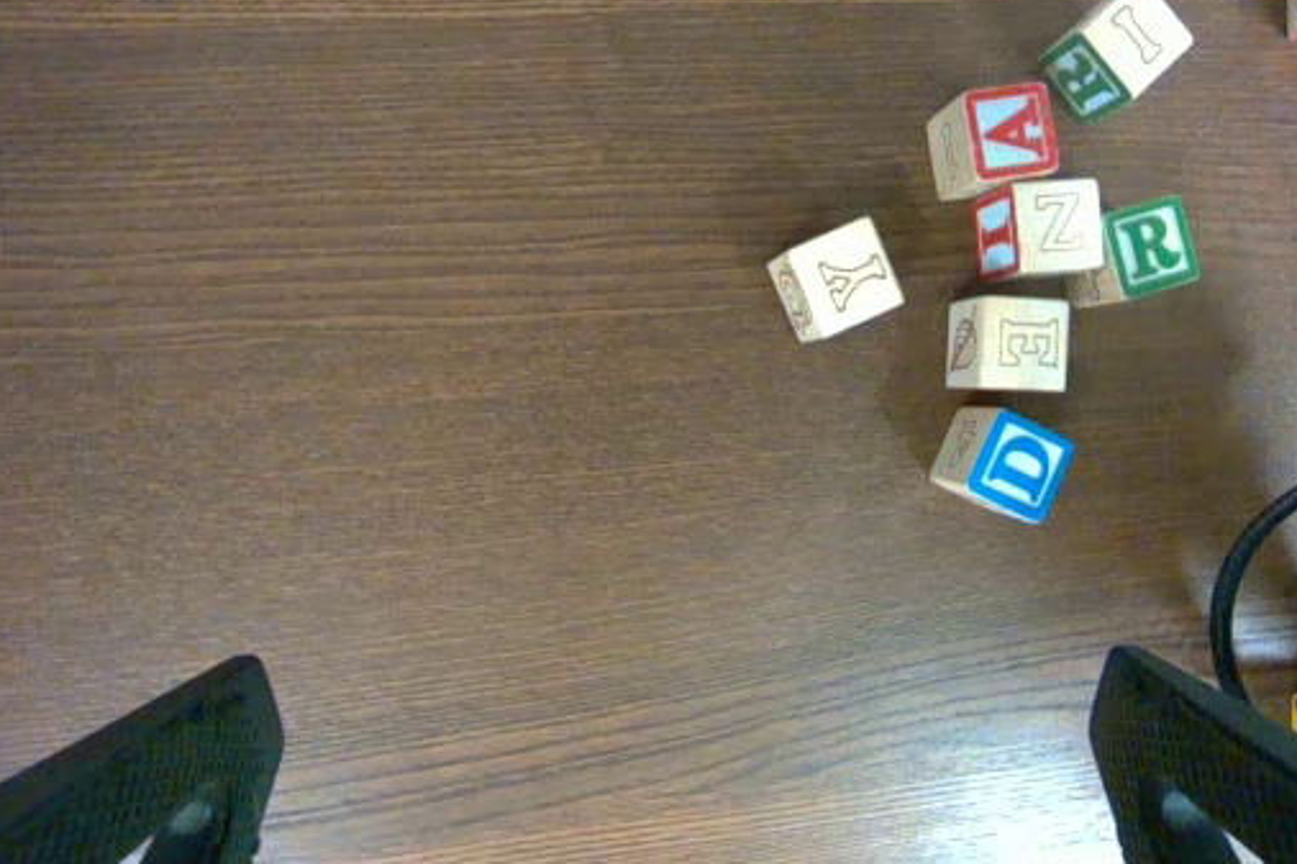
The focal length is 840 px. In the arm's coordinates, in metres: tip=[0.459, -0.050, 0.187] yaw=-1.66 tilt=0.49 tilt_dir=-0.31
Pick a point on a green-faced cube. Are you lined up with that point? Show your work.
Green-faced cube: pixel (1154, 265)
Spot straight below the gripper: (623, 511)
Error right in the picture: about 0.178 m
Error up in the picture: about 0.086 m
Picture right, in the arm's axes = (cos(yaw), sin(yaw)) = (cos(-1.66), sin(-1.66)) = (-0.089, -0.996)
Picture up, in the arm's axes = (-sin(yaw), cos(yaw)) = (0.996, -0.089)
Move = error right * picture right + error up * picture up = 0.178 * (-0.089, -0.996) + 0.086 * (0.996, -0.089) = (0.070, -0.185) m
Goal = tip + move = (0.459, -0.050) + (0.070, -0.185) = (0.529, -0.235) m
Distance to move = sqrt(0.070^2 + (-0.185)^2) = 0.198 m
Lined up (within 0.02 m)? 0.198 >= 0.02, so no
